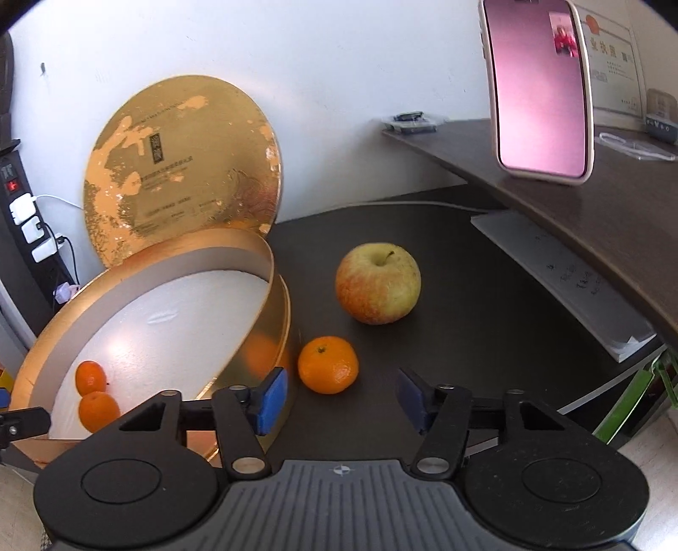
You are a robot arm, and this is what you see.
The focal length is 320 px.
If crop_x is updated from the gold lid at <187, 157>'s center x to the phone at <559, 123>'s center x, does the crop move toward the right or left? right
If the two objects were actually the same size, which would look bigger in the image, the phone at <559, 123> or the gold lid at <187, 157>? the phone
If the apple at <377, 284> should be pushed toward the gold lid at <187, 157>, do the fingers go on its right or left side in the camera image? right
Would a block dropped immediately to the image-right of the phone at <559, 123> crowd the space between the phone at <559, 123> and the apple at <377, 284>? no
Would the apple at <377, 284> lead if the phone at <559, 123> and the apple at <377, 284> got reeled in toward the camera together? no
